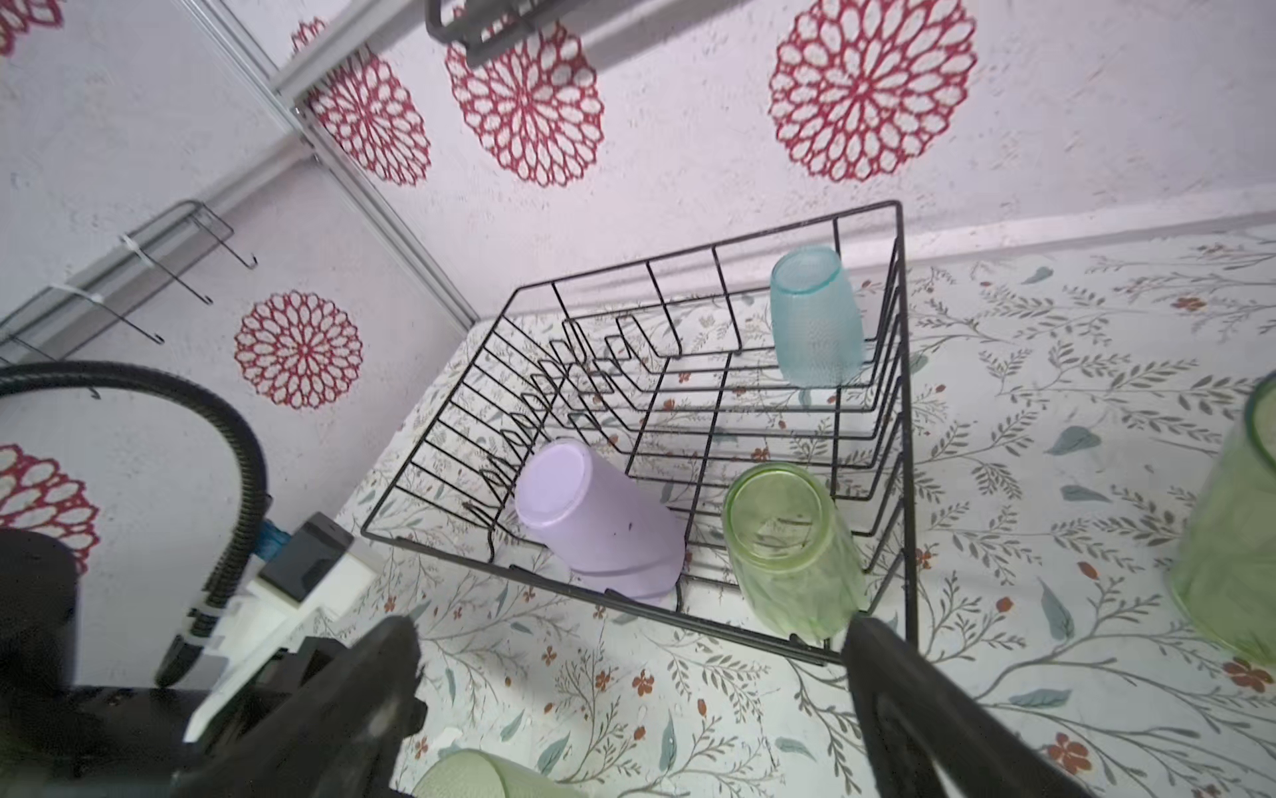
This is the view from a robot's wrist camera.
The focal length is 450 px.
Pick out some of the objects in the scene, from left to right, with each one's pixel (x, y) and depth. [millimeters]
purple plastic cup: [612, 534], 293 mm
black wire dish rack: [664, 366], 529 mm
green glass cup: [795, 560], 235 mm
blue glass cup: [818, 335], 364 mm

